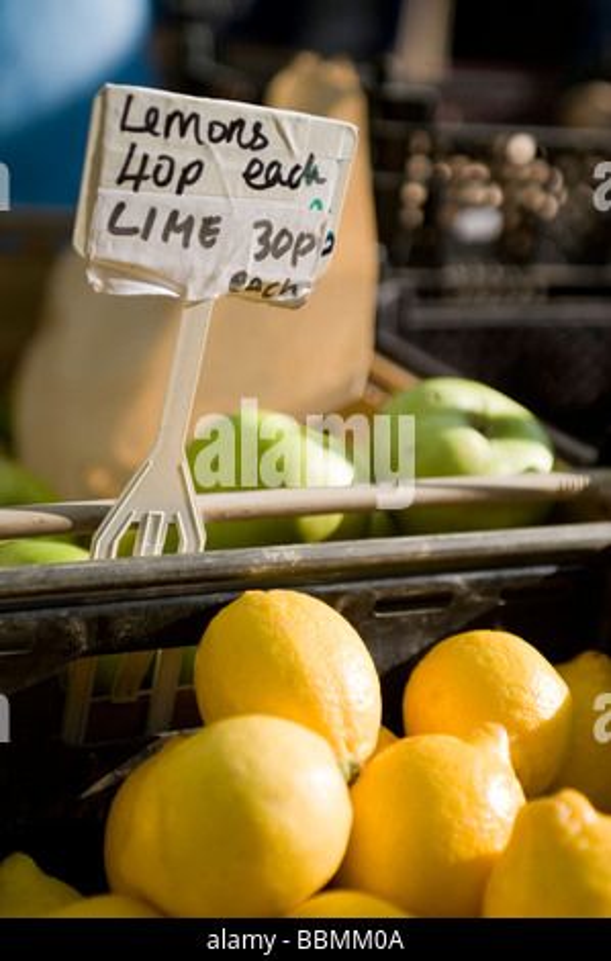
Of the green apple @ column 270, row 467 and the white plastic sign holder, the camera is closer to the white plastic sign holder.
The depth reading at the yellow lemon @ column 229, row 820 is 45.2 centimeters.
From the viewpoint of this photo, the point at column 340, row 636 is 51.0 centimeters away.
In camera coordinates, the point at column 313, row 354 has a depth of 77.4 centimeters.
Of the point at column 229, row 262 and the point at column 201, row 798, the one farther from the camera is the point at column 229, row 262.
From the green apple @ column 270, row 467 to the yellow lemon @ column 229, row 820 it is 17.9 centimeters.
